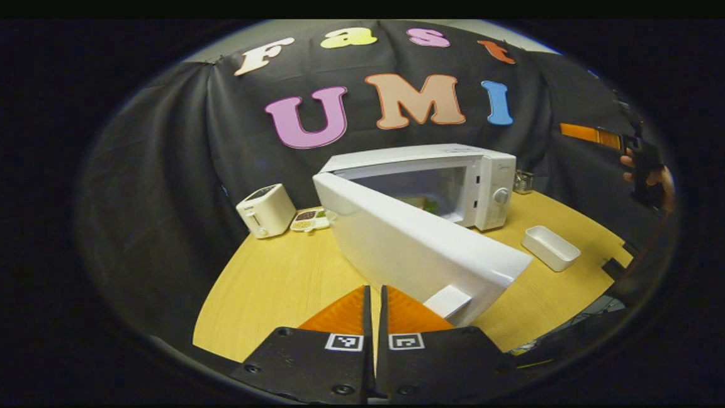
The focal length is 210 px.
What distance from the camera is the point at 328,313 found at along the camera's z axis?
3.75 inches

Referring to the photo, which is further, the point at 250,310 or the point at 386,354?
the point at 250,310

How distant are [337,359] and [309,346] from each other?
0.014 meters

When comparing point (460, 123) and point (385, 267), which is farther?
point (460, 123)

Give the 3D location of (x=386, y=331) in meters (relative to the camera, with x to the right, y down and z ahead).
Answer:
(0.010, 0.066, 0.074)

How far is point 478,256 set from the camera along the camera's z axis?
10.4cm

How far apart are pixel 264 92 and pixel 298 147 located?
0.299 meters

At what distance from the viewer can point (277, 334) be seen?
0.213 ft

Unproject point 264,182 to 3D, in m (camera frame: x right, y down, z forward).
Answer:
(-0.392, -0.102, 0.728)

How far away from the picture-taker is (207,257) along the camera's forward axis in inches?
23.60

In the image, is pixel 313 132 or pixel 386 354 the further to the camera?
pixel 313 132

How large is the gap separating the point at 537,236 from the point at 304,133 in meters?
0.805

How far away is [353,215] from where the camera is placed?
0.797 feet

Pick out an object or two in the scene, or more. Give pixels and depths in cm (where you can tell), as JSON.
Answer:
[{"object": "microwave door", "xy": [414, 249], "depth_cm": 15.1}, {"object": "toaster", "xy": [265, 210], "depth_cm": 55.6}, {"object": "white tray", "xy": [550, 247]}, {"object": "food", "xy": [423, 202], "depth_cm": 48.1}, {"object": "snack dish", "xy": [310, 218], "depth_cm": 66.0}, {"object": "wooden table", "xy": [276, 281], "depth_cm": 39.2}]

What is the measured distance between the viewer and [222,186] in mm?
712

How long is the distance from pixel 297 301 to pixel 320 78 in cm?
75.3

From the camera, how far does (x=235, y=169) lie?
69.0 centimetres

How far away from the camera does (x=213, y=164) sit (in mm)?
652
